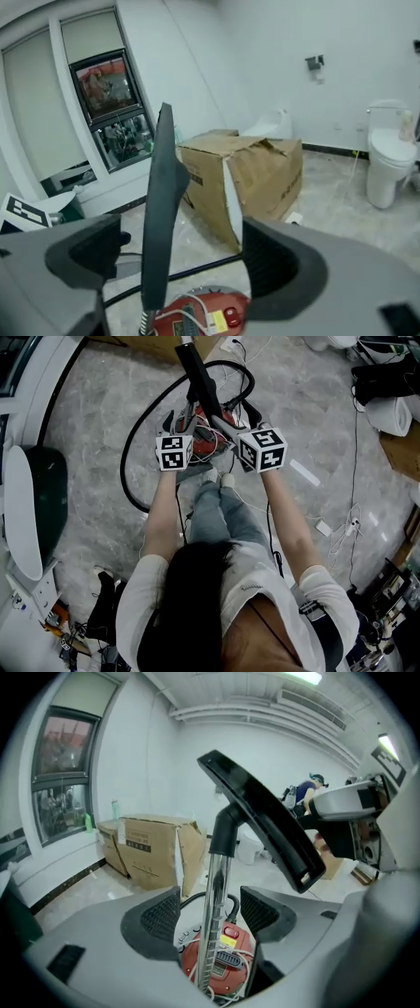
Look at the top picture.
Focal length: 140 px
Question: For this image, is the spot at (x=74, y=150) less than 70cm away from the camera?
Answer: Nope.

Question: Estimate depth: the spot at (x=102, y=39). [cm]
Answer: Close to 92.2cm.

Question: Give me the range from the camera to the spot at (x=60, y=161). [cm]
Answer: I'd estimate 105.3cm.

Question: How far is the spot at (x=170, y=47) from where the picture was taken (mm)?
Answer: Estimated at 1243mm.

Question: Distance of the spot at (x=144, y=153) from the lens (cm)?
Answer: It's roughly 166.4cm from the lens.

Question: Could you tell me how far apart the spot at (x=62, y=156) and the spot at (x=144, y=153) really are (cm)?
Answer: 101.3cm or so.

